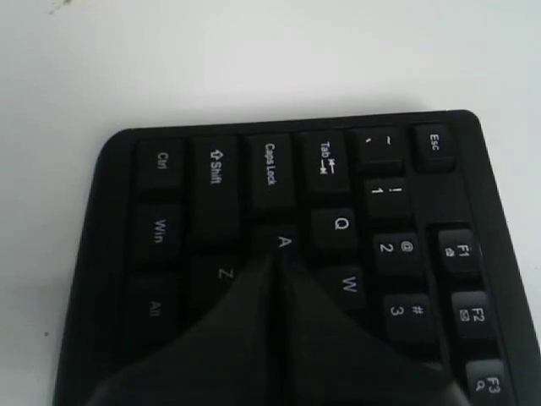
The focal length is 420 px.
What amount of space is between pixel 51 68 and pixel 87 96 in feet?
0.07

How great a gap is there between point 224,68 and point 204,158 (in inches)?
2.23

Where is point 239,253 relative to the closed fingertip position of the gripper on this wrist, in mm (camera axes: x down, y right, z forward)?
(-12, -11, 14)

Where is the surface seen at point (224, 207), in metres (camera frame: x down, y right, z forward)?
(0.007, -0.015, 0.139)

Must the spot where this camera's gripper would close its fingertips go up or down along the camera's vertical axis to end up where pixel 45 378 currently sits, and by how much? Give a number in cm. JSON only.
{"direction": "down", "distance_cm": 3.0}

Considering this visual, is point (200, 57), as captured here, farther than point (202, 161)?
Yes

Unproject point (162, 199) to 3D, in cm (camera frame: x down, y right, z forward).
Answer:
(0.4, -3.6, 14.2)

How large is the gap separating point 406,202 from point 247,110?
0.08m

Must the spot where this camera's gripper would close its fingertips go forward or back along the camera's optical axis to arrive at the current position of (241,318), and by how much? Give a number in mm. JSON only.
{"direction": "back", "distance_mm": 42}

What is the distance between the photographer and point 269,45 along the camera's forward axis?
18.7cm

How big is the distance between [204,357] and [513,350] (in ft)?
0.34

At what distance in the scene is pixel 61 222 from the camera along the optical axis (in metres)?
0.16

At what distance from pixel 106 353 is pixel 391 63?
157 mm

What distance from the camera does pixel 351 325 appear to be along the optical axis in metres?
0.08

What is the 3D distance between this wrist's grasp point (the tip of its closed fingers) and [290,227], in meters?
0.03

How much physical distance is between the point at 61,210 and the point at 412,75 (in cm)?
15.4

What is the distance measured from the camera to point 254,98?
0.18m

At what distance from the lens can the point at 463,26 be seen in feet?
0.63

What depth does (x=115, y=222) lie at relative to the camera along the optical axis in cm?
14.1

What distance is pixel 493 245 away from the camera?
0.445 ft

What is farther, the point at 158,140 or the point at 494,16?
the point at 494,16

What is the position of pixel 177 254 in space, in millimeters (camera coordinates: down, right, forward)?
(22, -30, 134)

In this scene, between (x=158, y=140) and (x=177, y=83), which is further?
(x=177, y=83)

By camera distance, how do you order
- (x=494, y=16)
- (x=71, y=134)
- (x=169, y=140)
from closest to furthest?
1. (x=169, y=140)
2. (x=71, y=134)
3. (x=494, y=16)

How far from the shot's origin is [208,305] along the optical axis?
5.02 inches

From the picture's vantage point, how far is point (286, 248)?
13.4cm

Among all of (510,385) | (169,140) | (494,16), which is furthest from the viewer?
(494,16)
